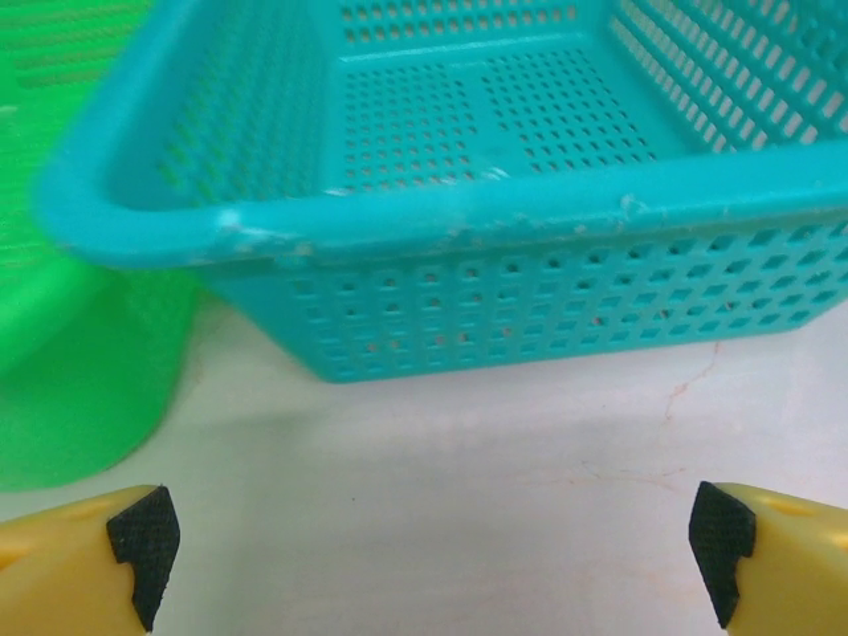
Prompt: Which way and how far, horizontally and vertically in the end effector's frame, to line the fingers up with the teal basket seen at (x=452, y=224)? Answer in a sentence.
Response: Shift 3 millimetres right and 46 millimetres up.

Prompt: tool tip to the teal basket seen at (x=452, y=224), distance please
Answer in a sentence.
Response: The teal basket is 51 millimetres away.

